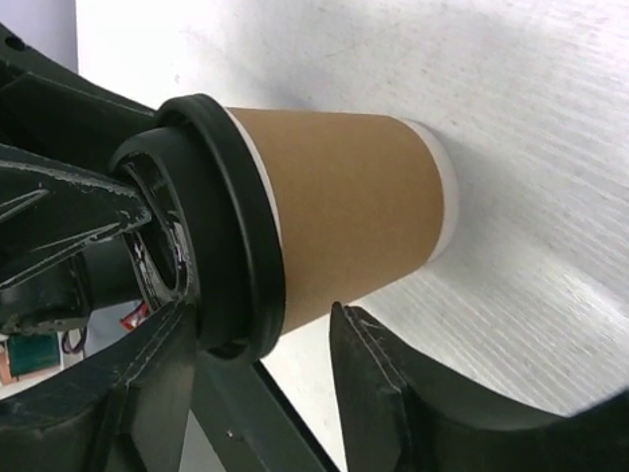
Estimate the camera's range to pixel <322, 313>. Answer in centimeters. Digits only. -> 17.1
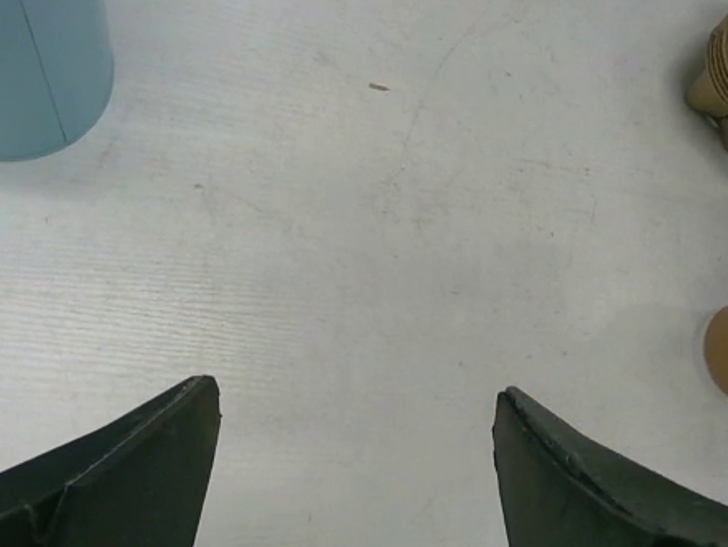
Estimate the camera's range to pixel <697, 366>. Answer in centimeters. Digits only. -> 41.7
